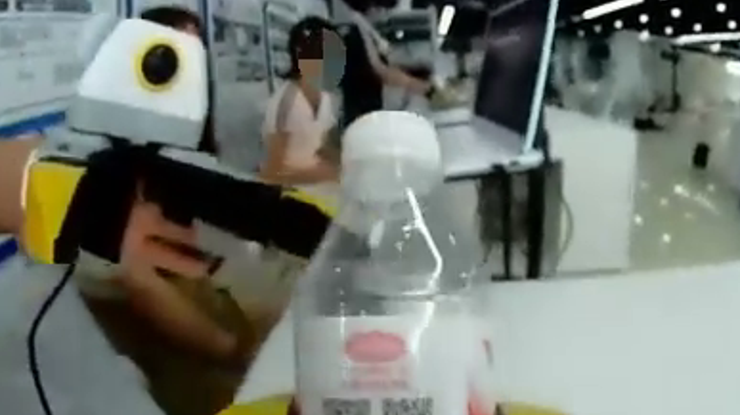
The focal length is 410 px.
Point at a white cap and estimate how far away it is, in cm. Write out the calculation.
Pixel: (392, 148)
Opposite edges: (343, 155), (440, 155)
Size in the image = 440 − 343 = 97 px
Real size ≈ 3.0 cm
Distance = focal length × real size ÷ size in the image = 410 × 3.0 ÷ 97 = 12.7 cm
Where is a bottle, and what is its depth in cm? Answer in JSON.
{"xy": [392, 347], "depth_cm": 8.6}
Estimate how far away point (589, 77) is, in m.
4.395
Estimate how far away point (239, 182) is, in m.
0.185
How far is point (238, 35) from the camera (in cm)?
260.0
